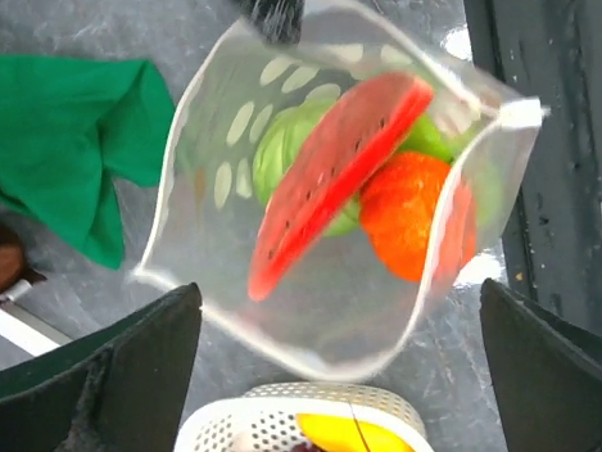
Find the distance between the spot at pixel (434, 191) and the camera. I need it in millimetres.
Around 270 millimetres
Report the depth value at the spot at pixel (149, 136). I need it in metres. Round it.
Around 0.49 metres
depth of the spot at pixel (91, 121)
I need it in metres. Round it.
Around 0.46 metres
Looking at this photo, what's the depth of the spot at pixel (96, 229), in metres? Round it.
Around 0.51 metres
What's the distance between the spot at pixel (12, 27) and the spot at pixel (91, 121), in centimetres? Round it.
Around 17 centimetres
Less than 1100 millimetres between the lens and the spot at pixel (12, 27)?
Yes
